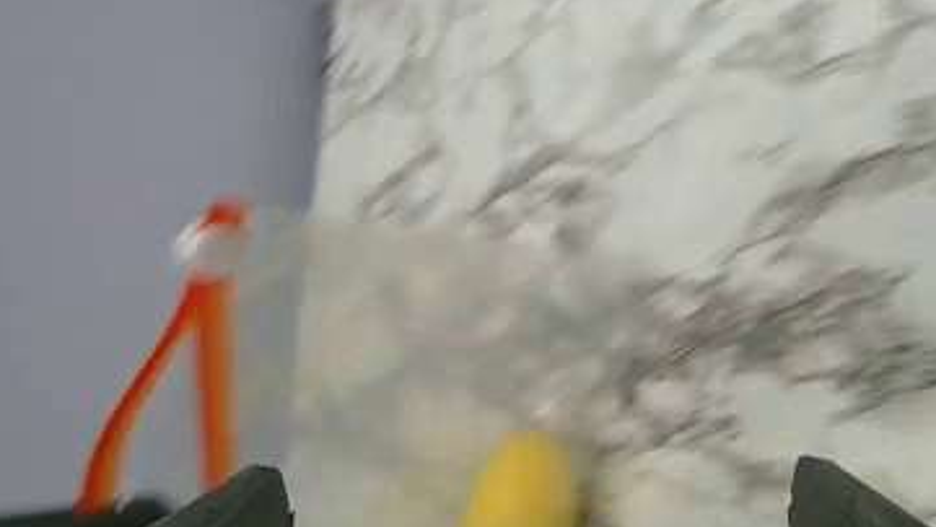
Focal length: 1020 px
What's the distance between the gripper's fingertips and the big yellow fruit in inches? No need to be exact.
14 in

